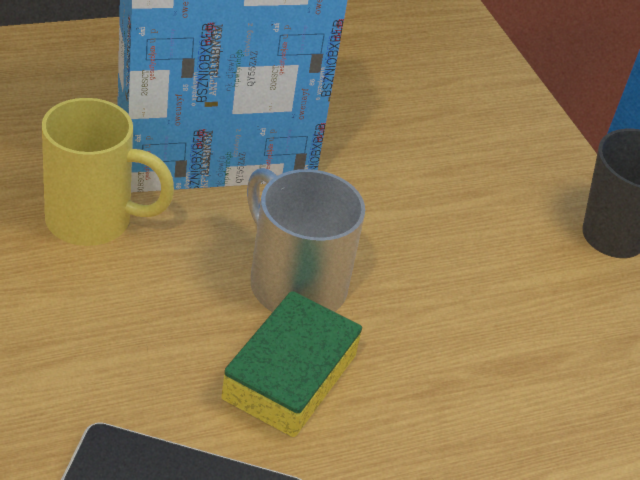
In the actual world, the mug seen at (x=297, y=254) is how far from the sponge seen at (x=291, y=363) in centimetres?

8.2 cm.

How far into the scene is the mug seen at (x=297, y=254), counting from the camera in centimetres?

87.0 cm.

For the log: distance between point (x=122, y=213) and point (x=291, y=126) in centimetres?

15.7 cm.

